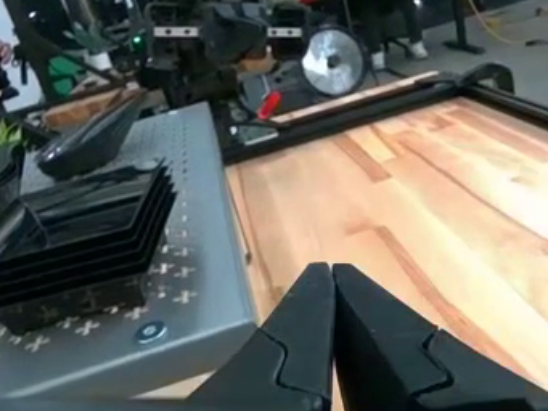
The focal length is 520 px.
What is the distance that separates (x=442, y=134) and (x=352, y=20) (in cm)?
430.4

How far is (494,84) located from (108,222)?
685 mm

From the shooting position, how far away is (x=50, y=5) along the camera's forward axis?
136.17 inches

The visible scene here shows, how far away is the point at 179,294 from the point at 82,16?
12.131ft

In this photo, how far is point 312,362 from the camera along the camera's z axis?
66 mm

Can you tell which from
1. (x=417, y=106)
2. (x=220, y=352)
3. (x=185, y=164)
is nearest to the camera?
(x=220, y=352)

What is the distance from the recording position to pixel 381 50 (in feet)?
15.826

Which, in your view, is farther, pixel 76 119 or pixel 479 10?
pixel 479 10

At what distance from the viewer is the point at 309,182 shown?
2.038 feet

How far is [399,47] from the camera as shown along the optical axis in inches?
203.87

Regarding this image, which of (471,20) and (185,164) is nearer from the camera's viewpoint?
(185,164)

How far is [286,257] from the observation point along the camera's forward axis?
18.70 inches

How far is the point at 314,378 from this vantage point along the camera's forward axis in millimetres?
62

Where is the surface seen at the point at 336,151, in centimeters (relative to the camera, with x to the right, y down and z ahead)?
(8.3, -7.2, 68.9)

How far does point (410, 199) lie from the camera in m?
0.513

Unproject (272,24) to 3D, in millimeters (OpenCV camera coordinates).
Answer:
(-1, -205, 589)

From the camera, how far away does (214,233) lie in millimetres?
200

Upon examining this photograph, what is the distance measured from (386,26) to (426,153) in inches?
181.81

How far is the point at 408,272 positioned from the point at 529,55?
4473mm

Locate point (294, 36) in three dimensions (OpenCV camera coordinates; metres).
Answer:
(0.024, -0.196, 0.599)

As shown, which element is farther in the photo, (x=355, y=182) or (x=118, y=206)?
(x=355, y=182)

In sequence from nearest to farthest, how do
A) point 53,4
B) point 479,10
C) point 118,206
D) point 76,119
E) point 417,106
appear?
point 118,206 → point 417,106 → point 76,119 → point 53,4 → point 479,10

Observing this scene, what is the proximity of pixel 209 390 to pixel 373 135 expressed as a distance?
677mm
